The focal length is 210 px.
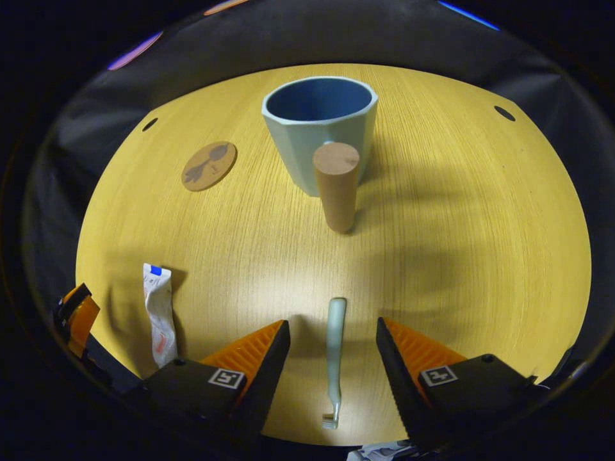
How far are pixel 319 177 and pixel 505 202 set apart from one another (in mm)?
227

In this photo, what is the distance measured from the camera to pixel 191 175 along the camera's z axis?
0.766 ft

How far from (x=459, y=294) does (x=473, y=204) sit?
0.11 metres

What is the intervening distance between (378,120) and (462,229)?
0.18 metres

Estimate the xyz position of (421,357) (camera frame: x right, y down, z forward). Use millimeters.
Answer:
(57, 75, 76)

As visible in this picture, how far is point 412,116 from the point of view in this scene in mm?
213

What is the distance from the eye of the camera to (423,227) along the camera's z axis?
167mm

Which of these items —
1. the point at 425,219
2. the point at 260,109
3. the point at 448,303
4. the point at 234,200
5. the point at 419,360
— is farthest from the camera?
the point at 260,109

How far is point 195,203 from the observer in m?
0.22

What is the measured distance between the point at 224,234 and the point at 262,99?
0.26 m

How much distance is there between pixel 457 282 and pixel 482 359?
0.11m

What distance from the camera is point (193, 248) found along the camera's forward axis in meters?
0.20

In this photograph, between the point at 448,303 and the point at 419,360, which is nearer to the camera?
the point at 419,360

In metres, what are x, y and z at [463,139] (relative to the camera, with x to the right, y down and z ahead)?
(0.199, -0.142, 0.190)

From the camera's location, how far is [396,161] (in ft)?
0.64

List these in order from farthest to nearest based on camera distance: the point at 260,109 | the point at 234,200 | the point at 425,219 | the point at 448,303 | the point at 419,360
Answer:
the point at 260,109 > the point at 234,200 > the point at 425,219 > the point at 448,303 > the point at 419,360

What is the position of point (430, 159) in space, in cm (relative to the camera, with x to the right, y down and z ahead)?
(13.4, -9.3, 18.8)

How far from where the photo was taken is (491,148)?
0.583 ft

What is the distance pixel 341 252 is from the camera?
174 mm

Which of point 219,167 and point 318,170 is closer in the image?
point 318,170

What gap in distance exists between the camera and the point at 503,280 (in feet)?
0.43

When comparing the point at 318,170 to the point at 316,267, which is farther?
the point at 316,267

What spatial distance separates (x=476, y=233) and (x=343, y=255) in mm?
138
